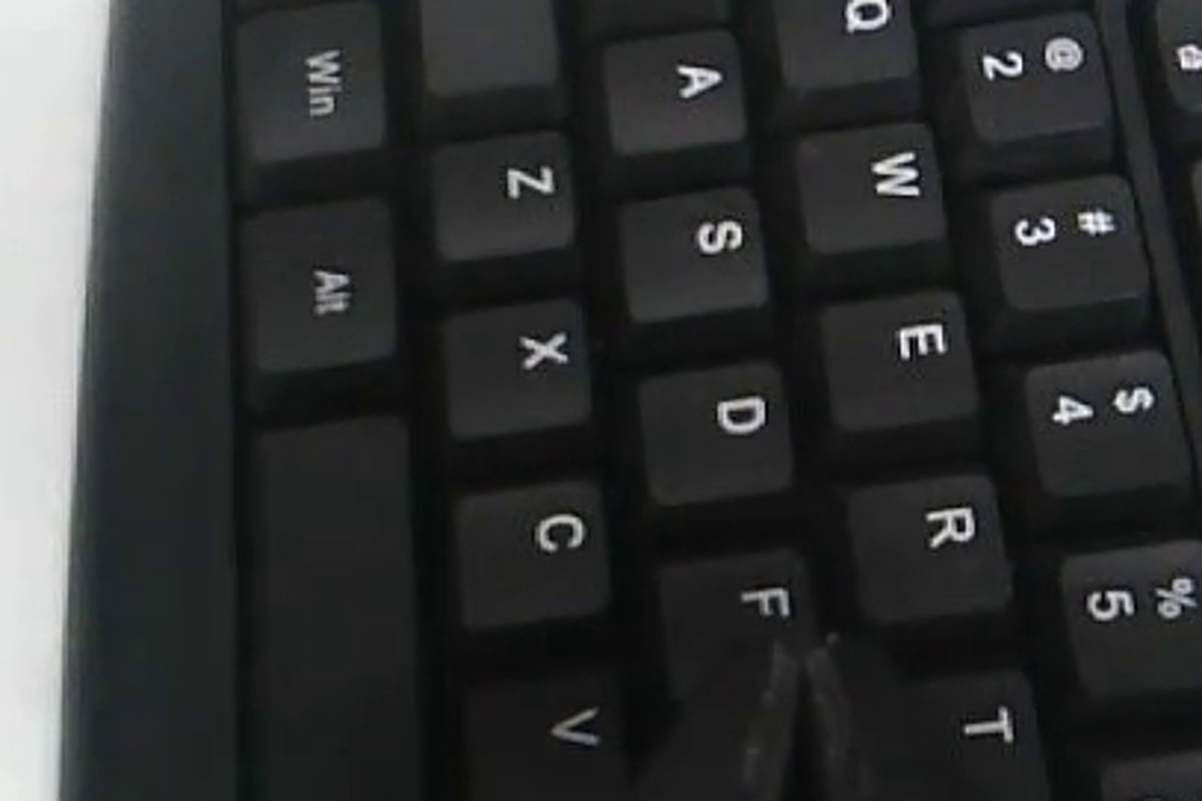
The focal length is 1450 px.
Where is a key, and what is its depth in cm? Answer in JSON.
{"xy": [314, 110], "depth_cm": 15.6}
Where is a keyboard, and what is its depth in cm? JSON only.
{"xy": [798, 205], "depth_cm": 14.9}
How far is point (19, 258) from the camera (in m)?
0.17
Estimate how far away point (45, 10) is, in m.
0.18
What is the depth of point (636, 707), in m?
0.14
